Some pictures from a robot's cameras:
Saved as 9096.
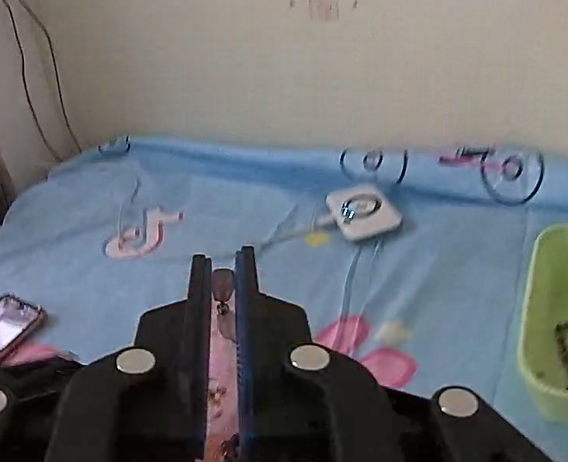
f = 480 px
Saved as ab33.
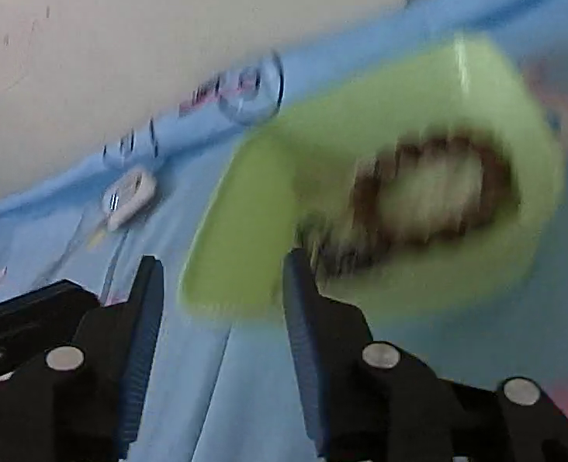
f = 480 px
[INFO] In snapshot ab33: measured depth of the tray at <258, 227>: 28.2 cm
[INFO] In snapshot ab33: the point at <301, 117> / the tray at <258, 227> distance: 8.2 cm
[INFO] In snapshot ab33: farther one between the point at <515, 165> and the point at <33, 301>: The point at <515, 165>
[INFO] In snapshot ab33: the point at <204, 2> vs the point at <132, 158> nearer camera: The point at <204, 2>
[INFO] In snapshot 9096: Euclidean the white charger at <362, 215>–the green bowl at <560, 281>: 21.5 cm
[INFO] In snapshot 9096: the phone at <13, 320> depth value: 42.4 cm
